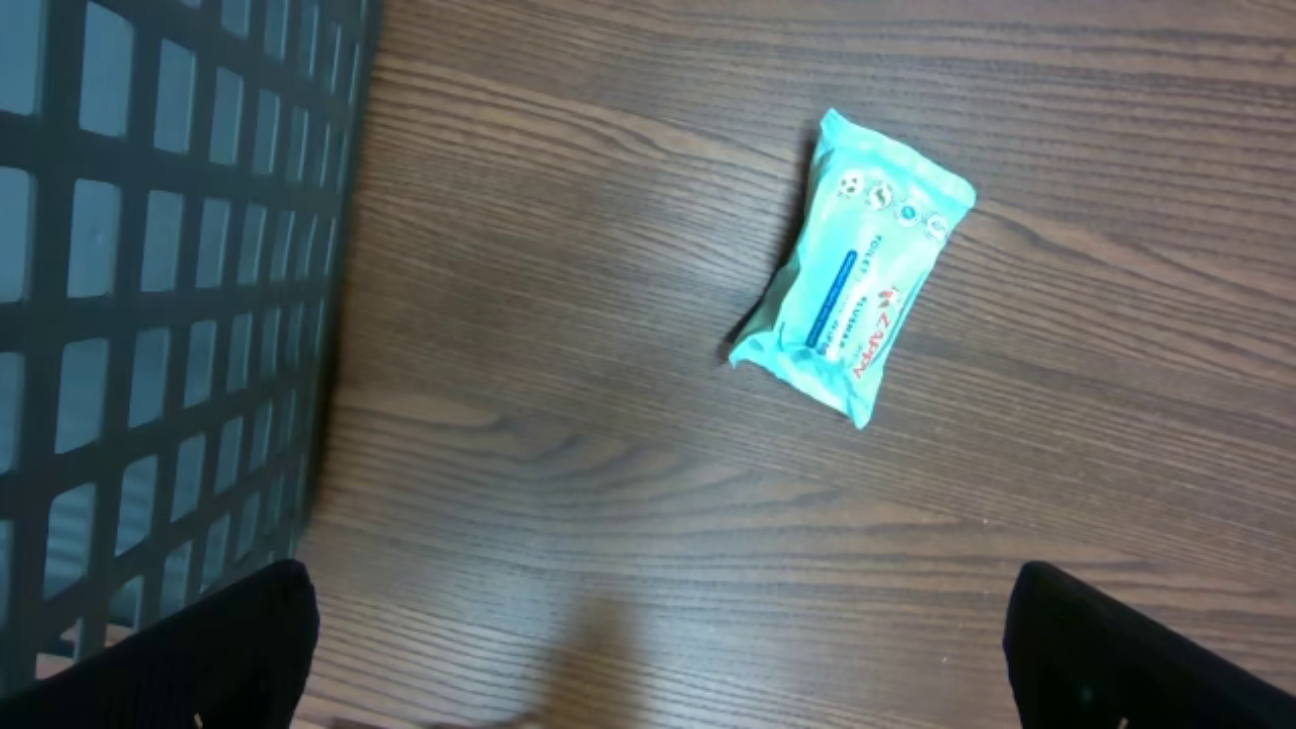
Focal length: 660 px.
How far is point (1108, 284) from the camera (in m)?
0.338
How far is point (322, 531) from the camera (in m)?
0.358
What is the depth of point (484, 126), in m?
0.324
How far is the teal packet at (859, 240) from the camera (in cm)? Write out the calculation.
Actual size ≈ 12.4 cm
Endpoints: (790, 384), (906, 146)
Size in the image = √((906 − 790)² + (384 − 146)²) = 265 px
Distance = focal length × actual size ÷ size in the image = 660 × 12.4 ÷ 265 = 30.9 cm
